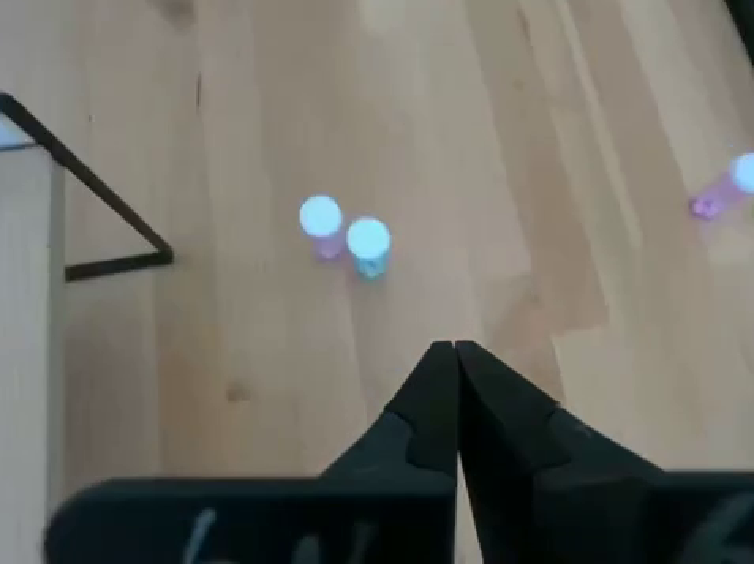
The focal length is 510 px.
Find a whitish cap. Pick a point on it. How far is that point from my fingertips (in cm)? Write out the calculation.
Where the fingertips would meet: pixel (450, 362), depth ≈ 10.9 cm
Whitish cap: pixel (318, 210), depth ≈ 33.0 cm
Ahead = object depth - fingertip depth = 33.0 - 10.9 = 22.1 cm
Right of the fingertips ≈ -6.4 cm
Down from the fingertips ≈ -6.1 cm
Straight-line distance = √(ahead² + right² + down²) = √(22.1² + (-6.4)² + (-6.1)²) = 23.8 cm
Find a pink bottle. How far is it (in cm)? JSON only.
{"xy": [746, 179], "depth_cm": 34.7}
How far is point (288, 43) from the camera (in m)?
0.438
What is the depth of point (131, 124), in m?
0.411
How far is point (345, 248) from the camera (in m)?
0.387
